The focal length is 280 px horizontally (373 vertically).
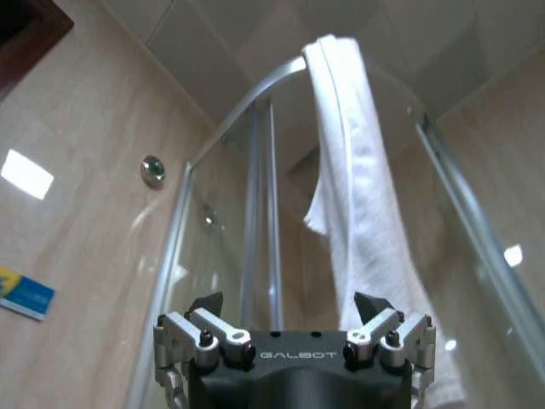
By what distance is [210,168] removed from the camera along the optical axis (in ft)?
3.680

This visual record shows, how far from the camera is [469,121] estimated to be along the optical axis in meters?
1.369

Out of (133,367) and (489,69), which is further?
(489,69)

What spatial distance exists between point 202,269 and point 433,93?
50.39 inches

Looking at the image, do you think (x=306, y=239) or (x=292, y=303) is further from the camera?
(x=306, y=239)

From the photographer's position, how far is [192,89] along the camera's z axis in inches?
53.24

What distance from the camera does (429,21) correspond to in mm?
1213

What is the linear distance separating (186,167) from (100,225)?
42.3 centimetres

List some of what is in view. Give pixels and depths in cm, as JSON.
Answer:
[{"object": "white towel", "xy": [353, 196], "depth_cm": 44.0}]

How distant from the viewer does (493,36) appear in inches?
49.39

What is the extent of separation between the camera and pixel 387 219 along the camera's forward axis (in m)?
0.391

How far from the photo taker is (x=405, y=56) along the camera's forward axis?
1292 mm

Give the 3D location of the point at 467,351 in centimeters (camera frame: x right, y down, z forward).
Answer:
(70.9, 39.3, 102.2)

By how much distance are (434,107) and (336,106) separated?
3.610 ft

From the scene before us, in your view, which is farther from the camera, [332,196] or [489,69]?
[489,69]

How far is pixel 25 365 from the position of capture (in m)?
0.583

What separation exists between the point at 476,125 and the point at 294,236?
1045 mm

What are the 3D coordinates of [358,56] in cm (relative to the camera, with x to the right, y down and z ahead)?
(24.9, -34.1, 82.6)
